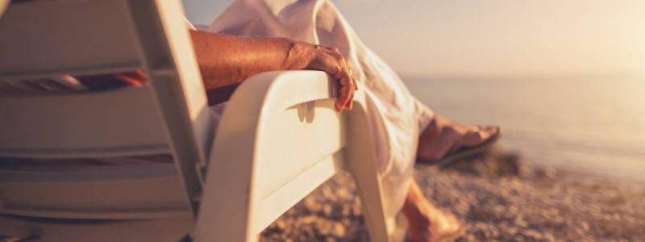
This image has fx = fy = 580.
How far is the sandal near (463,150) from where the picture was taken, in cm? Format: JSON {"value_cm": 139.0}
